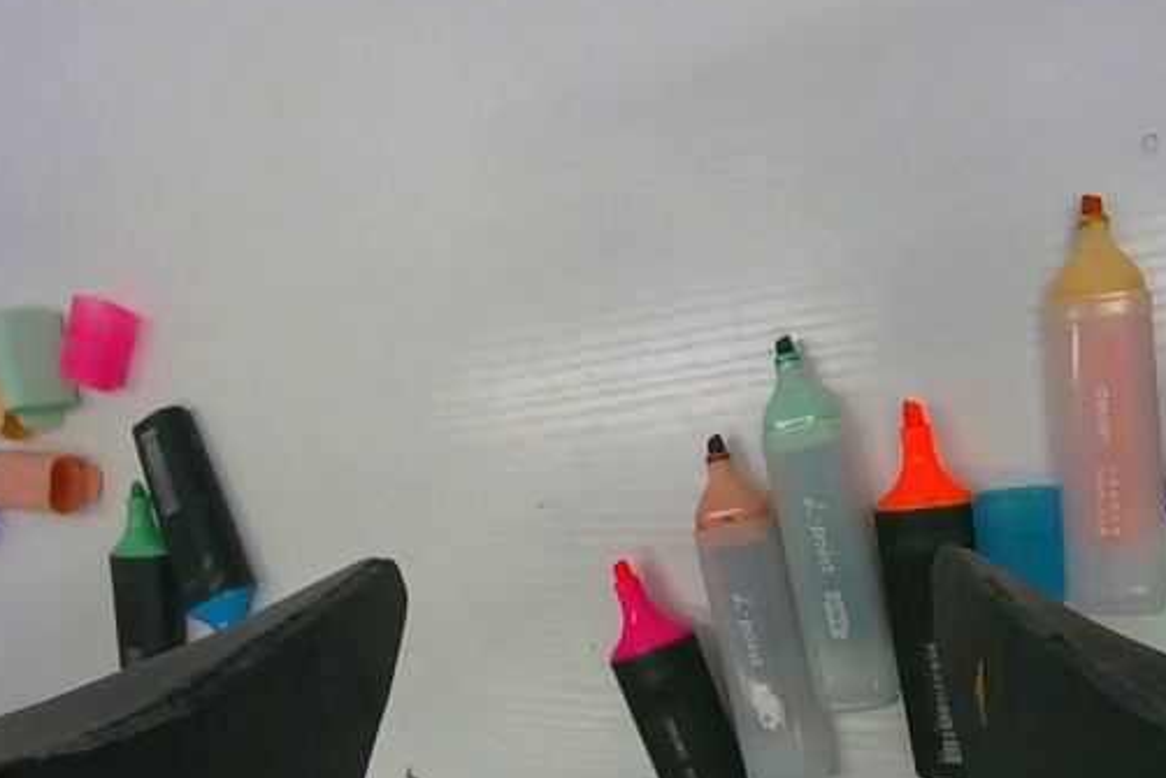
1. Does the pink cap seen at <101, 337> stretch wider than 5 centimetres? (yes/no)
No.
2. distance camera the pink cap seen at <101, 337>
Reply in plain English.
The pink cap seen at <101, 337> sits about 33.7 centimetres away.
